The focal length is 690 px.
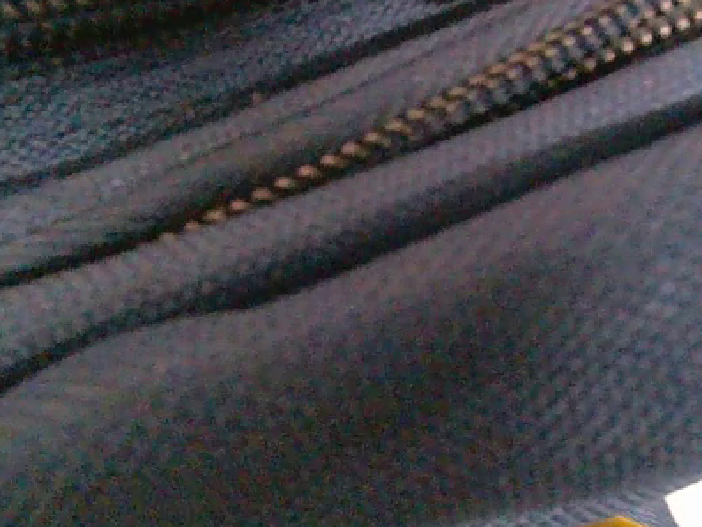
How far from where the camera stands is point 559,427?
2.20 inches

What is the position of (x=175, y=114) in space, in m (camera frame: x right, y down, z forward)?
(-0.021, -0.018, 0.082)

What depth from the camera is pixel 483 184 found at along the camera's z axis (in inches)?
2.63

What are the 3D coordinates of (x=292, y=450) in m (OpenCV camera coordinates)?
(-0.005, 0.016, 0.059)

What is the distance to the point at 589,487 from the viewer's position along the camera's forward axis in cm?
5.7

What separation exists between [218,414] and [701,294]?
4.1cm

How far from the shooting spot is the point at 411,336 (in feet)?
0.19

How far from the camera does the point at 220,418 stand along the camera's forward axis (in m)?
0.06

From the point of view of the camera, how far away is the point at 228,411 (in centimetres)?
6.0

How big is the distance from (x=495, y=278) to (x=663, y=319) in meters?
0.01

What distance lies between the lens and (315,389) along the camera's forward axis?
59 millimetres

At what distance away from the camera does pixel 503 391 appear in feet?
0.19

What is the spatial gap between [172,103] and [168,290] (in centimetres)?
2.5

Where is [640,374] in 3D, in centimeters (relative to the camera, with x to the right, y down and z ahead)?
(2.4, 0.9, 5.5)

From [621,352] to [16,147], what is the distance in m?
0.07

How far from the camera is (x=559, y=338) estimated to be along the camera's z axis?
56mm

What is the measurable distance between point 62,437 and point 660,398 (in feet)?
0.17
